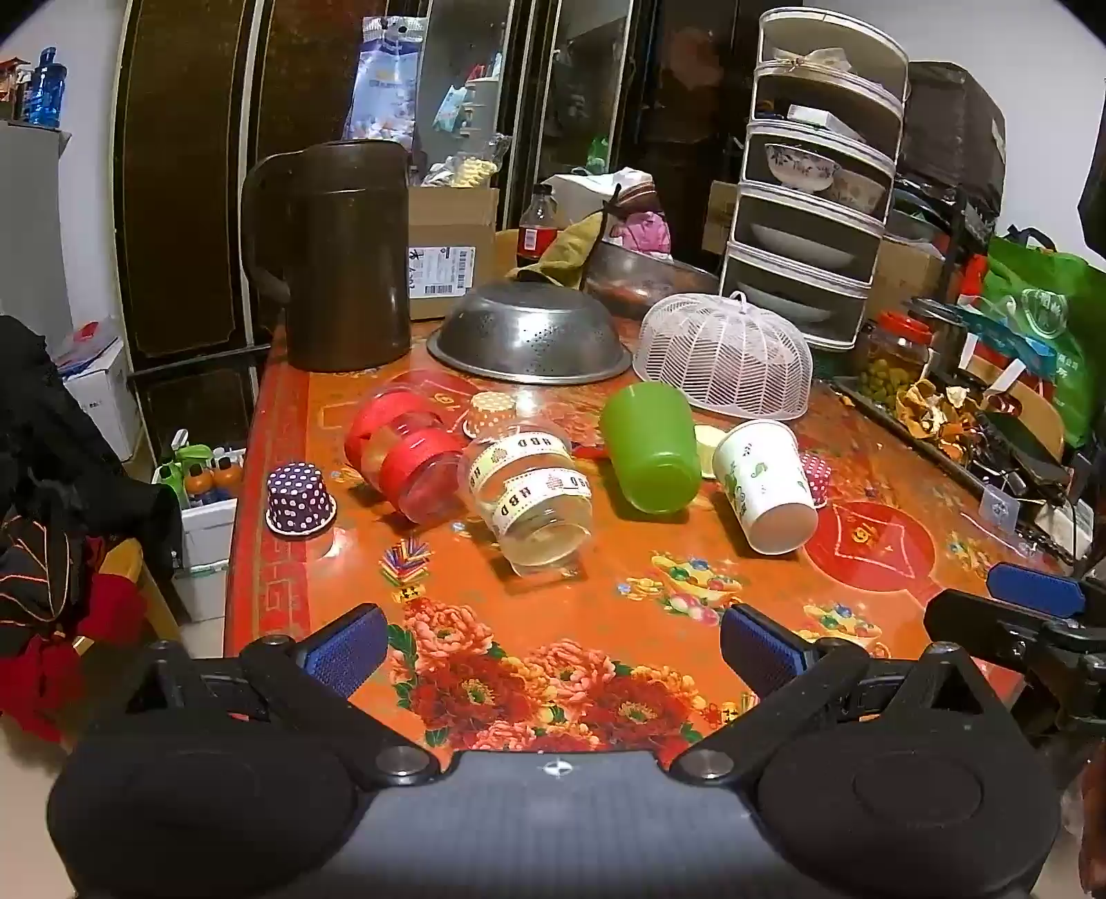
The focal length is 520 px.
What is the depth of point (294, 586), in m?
0.276
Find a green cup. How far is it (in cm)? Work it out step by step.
Pixel: (647, 422)
Edges: (633, 385), (676, 511)
Apparent size = √((676 - 633)² + (511 - 385)²) = 133 px
Real size ≈ 10.0 cm
Distance = focal length × real size / apparent size = 520 × 10.0 / 133 = 39.1 cm
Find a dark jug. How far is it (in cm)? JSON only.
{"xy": [339, 195], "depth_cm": 43.7}
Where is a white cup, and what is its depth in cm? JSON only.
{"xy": [758, 469], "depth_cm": 33.7}
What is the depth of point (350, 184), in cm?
43.7
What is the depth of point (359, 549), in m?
0.309
